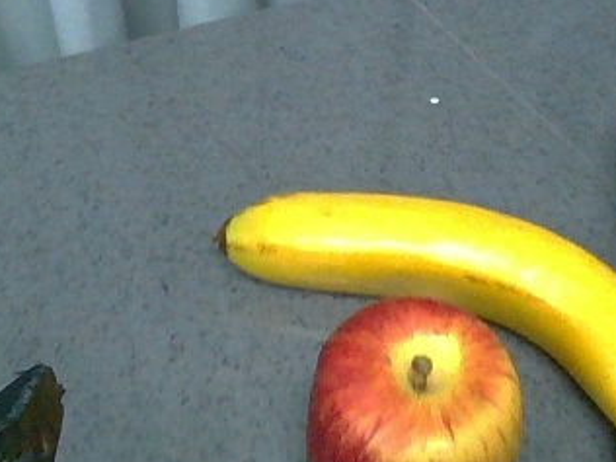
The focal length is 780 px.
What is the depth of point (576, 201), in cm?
37.3
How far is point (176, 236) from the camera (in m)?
0.350
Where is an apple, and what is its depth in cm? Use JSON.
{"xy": [416, 398], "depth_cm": 22.6}
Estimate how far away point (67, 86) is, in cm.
43.2
